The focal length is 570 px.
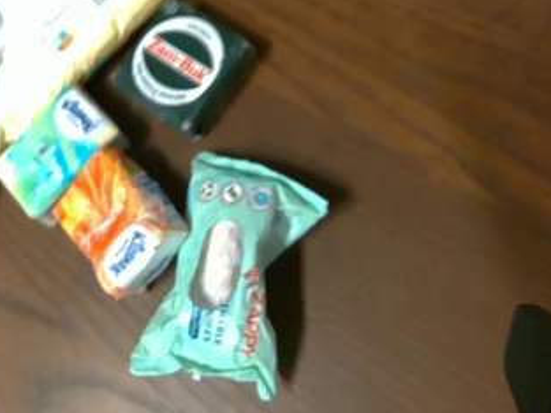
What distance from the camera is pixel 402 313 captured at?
0.979 feet

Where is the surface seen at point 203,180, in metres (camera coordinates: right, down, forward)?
(-0.039, -0.014, 0.304)

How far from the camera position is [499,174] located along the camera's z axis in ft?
0.993

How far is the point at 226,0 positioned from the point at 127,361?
226mm

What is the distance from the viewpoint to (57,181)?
1.044 feet

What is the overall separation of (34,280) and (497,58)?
29.4cm

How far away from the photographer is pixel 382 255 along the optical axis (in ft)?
1.003

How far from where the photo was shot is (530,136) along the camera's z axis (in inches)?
11.94

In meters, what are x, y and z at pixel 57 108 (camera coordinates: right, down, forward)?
(-0.132, -0.059, 0.328)

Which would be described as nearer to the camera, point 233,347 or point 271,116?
point 233,347

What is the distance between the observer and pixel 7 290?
0.343 meters

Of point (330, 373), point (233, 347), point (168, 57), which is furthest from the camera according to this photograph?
point (168, 57)

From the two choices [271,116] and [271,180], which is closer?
[271,180]

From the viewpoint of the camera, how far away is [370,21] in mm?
332

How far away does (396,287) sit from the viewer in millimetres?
301

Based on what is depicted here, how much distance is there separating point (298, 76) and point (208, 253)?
12.0 centimetres

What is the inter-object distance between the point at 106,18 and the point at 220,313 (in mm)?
189

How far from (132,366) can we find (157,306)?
38 mm

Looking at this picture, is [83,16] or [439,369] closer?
[439,369]

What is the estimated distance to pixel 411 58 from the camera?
0.323m

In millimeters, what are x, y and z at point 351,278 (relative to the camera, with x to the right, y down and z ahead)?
(38, 37, 306)

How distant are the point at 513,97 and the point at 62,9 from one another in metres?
0.263

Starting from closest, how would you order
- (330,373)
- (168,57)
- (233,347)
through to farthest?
(233,347) → (330,373) → (168,57)
